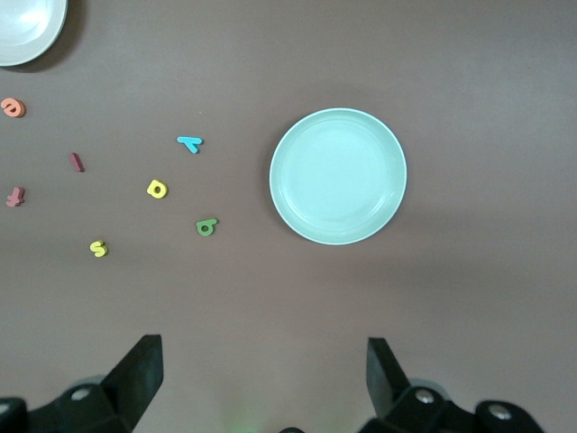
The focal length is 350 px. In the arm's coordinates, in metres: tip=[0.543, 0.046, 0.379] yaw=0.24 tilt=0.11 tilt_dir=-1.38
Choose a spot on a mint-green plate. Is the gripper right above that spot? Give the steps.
Mint-green plate: pixel (337, 179)
Where the gripper would land: (282, 202)
Error right in the image ≈ 0.083 m
Error up in the image ≈ 0.031 m
Image right, in the arm's axes = (cos(yaw), sin(yaw)) = (cos(0.24), sin(0.24)) = (0.971, 0.238)
Image up, in the arm's axes = (-sin(yaw), cos(yaw)) = (-0.238, 0.971)
Move = error right · image right + error up · image up = 0.083 · (0.971, 0.238) + 0.031 · (-0.238, 0.971) = (0.073, 0.050) m
Target = tip + move = (0.543, 0.046) + (0.073, 0.050) = (0.616, 0.096) m
Length of the move = √(0.073² + 0.050²) = 0.088 m
Lined up (within 0.02 m)? 0.088 ≥ 0.02, so no
